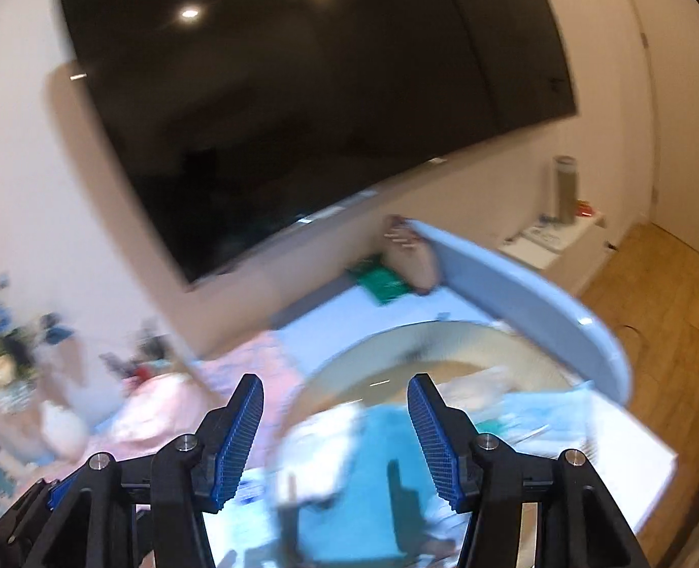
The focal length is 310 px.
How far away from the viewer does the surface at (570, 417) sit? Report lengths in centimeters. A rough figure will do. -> About 17cm
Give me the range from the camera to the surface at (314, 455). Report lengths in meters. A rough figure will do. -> About 0.20m
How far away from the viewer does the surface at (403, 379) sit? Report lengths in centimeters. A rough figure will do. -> About 34cm
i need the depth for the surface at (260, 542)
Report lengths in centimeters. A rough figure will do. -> About 18cm
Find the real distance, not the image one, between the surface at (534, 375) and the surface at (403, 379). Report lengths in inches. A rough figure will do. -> About 6in
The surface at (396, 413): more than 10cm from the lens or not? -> Yes
